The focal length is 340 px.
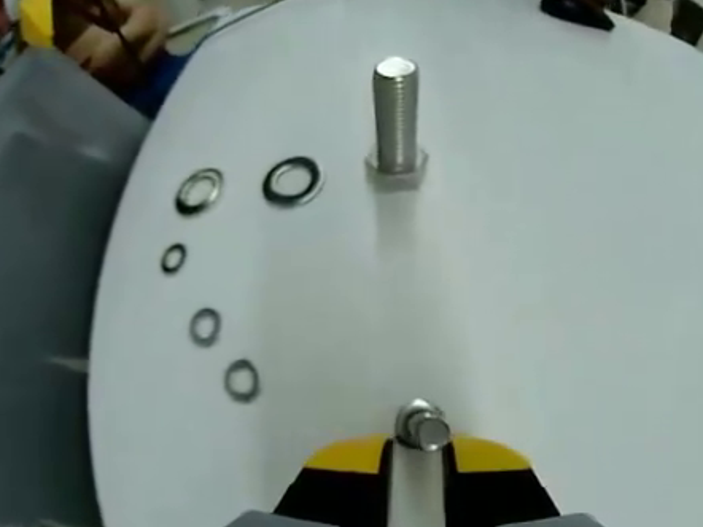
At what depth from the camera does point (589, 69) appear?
219mm

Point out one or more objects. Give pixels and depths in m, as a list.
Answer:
- large upright bolt [396,117]: 0.136 m
- small bolt [420,424]: 0.115 m

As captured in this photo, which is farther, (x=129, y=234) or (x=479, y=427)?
(x=129, y=234)

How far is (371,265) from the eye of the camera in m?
0.15

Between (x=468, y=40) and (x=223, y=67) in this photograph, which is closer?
(x=468, y=40)

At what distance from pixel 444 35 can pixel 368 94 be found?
12.1 centimetres

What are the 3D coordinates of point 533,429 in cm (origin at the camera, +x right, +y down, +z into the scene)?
(7.3, 6.8, 11.1)

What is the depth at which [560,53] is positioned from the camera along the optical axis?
23.2cm

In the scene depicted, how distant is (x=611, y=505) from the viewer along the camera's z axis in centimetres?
8.6

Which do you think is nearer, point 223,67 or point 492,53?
point 492,53

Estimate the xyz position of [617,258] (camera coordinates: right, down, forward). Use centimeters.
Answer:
(13.9, -0.5, 13.7)

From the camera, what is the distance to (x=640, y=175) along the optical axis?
15.9 centimetres

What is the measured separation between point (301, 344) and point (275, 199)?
8.2 cm

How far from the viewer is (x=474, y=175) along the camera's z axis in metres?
0.17

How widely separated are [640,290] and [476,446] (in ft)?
0.42

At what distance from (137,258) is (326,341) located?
13.7 cm

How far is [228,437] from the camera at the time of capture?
0.424ft

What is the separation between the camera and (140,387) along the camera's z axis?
0.14 meters
